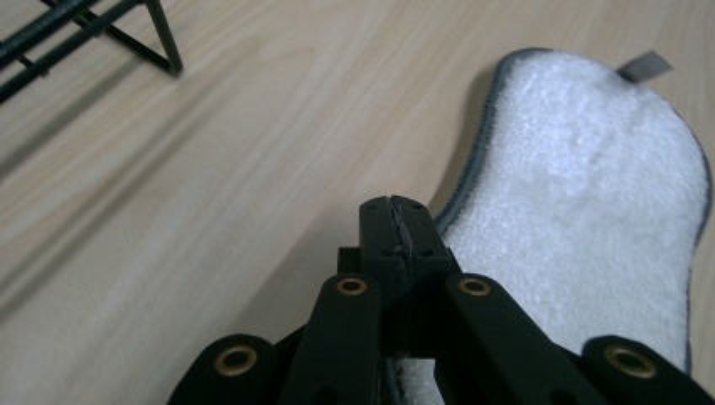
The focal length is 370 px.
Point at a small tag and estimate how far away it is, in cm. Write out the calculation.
Location: (648, 64)
Edge pixels: (624, 78), (661, 59)
Size in pixels = sqrt((661 - 624)^2 + (78 - 59)^2) = 42 px
Physical size ≈ 1.9 cm
Depth = focal length * physical size / size in pixels = 370 * 1.9 / 42 = 16.7 cm
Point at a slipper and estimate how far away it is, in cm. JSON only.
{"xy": [572, 218], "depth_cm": 13.7}
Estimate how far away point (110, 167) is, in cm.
12.2
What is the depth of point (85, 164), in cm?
12.1
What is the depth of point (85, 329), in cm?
10.4
